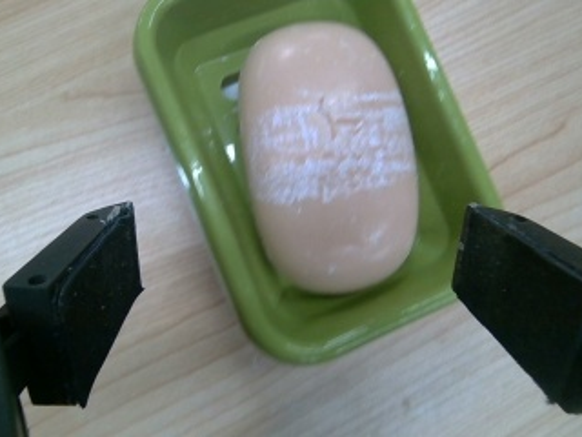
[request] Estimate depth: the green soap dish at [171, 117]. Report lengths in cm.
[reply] 11.7
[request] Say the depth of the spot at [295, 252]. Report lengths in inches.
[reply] 4.9
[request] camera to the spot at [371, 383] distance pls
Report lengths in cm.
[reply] 15.8
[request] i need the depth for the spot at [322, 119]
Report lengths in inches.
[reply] 4.9
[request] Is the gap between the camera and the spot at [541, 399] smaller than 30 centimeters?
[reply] yes
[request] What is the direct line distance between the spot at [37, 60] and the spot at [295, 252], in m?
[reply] 0.125
